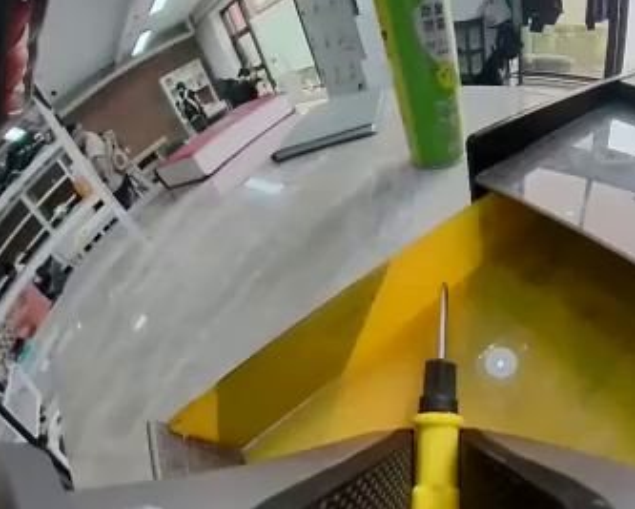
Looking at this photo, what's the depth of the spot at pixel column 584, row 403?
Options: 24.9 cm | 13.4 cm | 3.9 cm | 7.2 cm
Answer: 7.2 cm
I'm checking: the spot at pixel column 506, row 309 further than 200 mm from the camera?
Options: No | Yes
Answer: No
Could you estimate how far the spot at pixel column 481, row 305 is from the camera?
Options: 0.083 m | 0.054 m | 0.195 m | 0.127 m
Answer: 0.127 m
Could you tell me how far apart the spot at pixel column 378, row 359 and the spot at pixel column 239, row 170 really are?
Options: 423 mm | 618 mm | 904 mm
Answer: 423 mm
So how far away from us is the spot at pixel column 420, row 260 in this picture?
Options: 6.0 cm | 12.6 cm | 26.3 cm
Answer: 12.6 cm
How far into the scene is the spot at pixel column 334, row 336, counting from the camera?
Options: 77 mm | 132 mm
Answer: 132 mm
